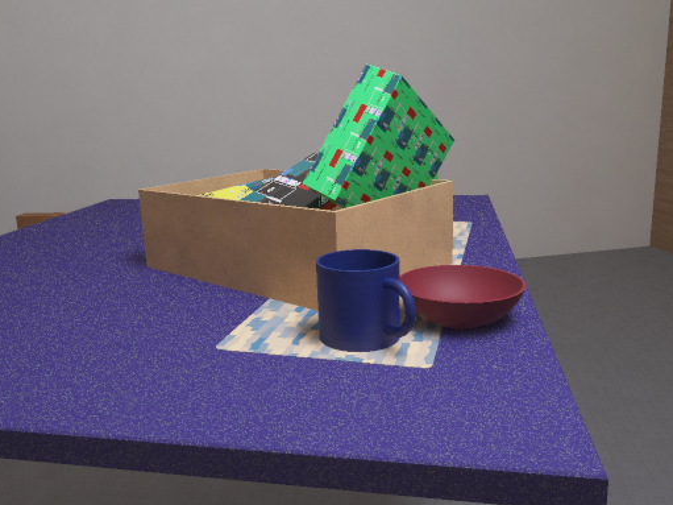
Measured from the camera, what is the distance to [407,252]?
0.791m

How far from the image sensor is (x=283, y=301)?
74.9cm

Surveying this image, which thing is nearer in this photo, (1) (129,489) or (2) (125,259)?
(2) (125,259)

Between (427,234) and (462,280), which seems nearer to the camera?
(462,280)

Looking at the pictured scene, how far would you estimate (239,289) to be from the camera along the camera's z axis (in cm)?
79.9

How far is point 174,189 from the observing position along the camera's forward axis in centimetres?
94.4

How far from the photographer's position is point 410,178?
0.827 m

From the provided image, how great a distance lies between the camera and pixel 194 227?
83.2cm

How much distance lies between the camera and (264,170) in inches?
42.73

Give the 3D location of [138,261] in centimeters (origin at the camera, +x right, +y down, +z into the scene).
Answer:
(-31.6, 1.5, 96.4)

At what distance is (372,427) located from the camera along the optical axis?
46.5 centimetres

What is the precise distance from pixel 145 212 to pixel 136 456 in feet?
1.660

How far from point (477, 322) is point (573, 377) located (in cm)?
199.3

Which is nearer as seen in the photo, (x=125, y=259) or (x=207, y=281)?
(x=207, y=281)

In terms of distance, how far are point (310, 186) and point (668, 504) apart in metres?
1.525

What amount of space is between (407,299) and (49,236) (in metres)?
0.878

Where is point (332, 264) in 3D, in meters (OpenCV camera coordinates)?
(-0.004, 0.012, 0.650)
